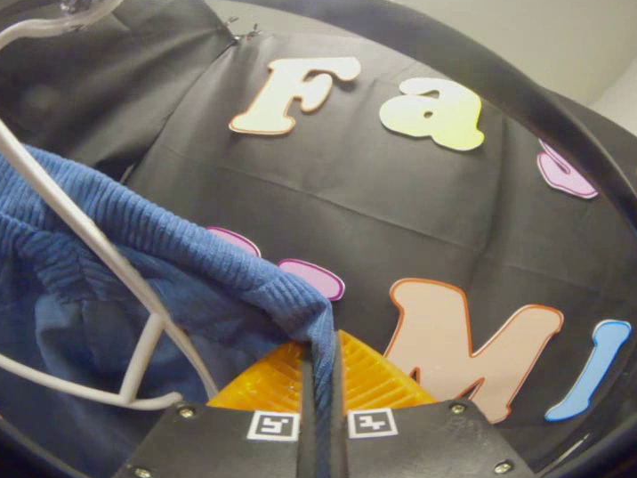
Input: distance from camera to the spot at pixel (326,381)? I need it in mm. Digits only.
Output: 107
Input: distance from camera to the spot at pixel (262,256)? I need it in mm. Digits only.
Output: 521
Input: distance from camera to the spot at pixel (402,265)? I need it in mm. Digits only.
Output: 460
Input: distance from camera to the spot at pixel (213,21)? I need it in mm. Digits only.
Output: 679
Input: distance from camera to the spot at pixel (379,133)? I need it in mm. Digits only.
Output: 558
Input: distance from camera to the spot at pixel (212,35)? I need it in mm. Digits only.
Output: 709
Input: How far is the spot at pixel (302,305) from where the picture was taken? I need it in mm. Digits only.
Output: 135
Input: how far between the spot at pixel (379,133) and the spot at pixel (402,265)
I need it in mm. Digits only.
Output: 324
